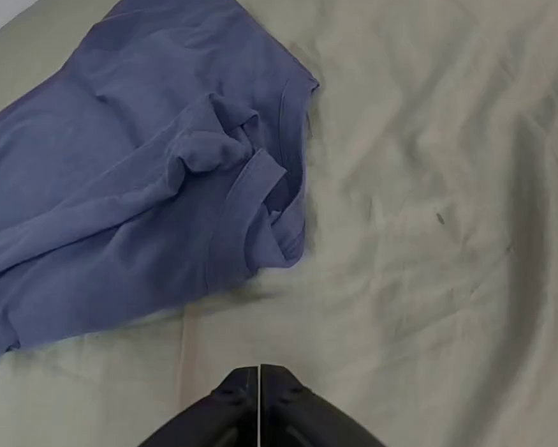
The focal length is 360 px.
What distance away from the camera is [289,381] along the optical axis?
0.315 feet

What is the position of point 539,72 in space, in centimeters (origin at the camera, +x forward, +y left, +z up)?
(20.6, -19.1, 10.8)

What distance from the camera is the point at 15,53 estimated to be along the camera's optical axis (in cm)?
52.3

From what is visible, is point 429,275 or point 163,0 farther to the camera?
point 163,0

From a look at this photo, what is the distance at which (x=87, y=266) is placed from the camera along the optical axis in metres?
0.201

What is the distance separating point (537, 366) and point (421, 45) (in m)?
0.227

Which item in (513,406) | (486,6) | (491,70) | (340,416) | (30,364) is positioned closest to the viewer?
(340,416)

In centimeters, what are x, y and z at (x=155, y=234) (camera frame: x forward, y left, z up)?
(20.3, 7.2, -0.6)

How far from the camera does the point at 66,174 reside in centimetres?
26.5

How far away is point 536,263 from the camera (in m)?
0.151

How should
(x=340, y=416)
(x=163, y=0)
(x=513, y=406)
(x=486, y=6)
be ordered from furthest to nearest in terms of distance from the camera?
(x=163, y=0) → (x=486, y=6) → (x=513, y=406) → (x=340, y=416)

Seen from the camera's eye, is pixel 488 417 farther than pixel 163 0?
No

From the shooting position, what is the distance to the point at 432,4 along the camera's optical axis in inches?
10.49

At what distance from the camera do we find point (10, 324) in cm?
19.9

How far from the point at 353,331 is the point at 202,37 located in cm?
27.7

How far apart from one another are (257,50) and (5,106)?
15.32 inches

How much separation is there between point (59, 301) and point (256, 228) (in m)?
0.132

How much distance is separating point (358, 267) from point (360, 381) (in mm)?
54

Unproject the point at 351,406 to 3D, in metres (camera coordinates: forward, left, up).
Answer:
(0.144, -0.033, -0.080)

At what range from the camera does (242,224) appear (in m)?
0.186

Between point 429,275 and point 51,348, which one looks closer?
point 429,275

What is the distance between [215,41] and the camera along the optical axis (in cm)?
29.1

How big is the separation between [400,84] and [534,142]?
9.6cm
